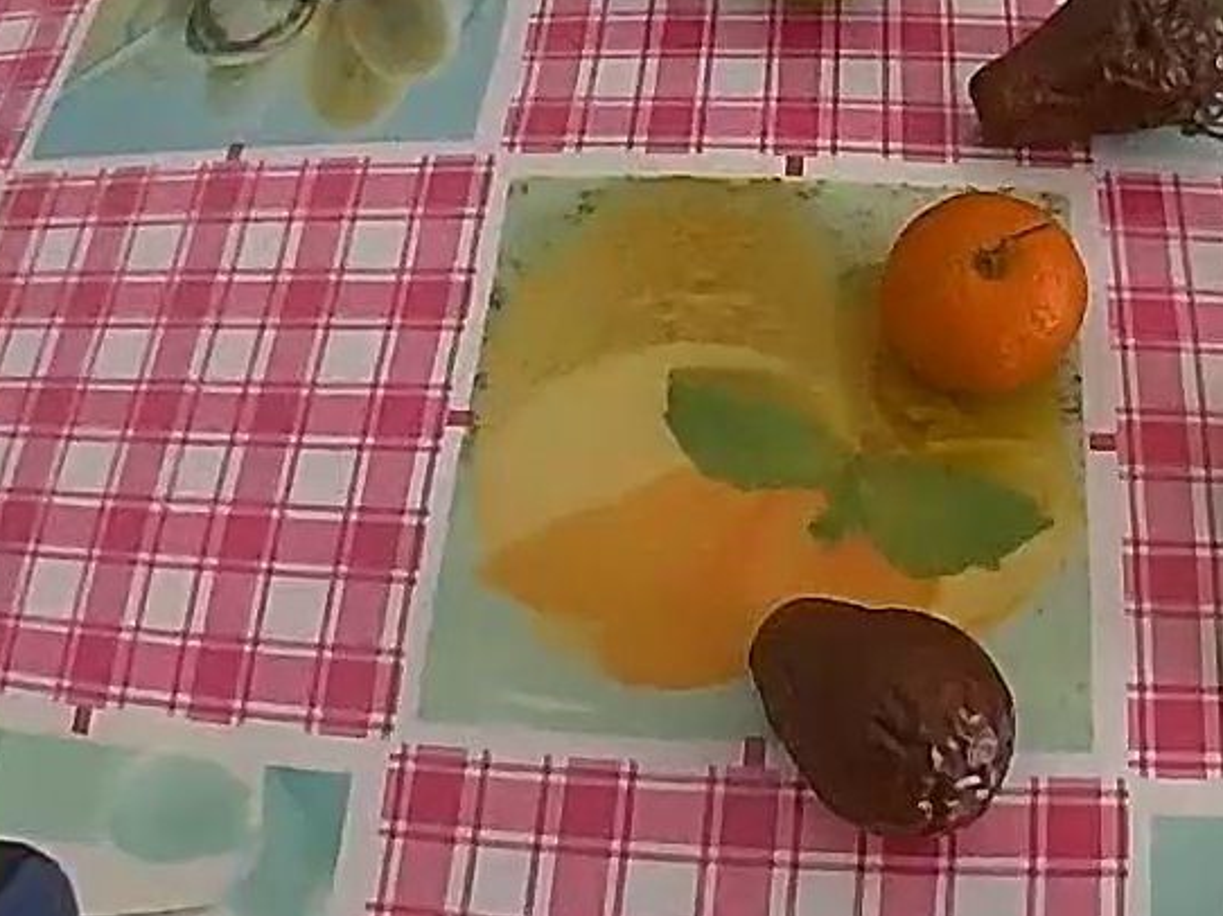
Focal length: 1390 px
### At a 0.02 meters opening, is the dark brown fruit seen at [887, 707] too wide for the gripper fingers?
yes

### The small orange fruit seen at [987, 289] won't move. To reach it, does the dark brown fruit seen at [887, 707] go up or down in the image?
up

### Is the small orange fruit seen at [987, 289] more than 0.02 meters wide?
yes

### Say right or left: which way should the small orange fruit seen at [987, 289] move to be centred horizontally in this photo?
left

